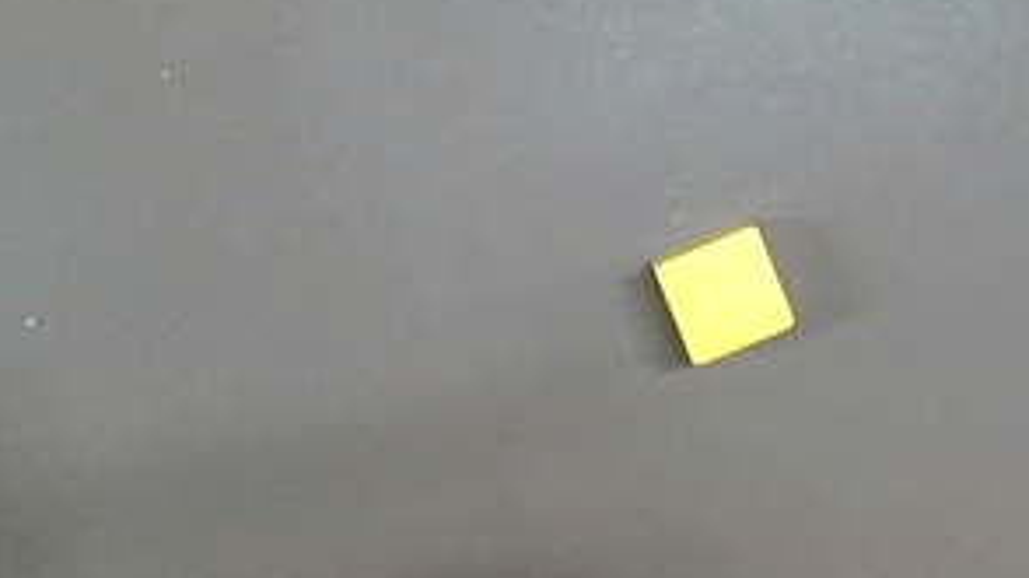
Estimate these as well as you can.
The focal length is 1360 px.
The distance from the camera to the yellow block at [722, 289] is 65.3 centimeters.
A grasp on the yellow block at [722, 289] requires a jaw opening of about 5.2 centimeters.
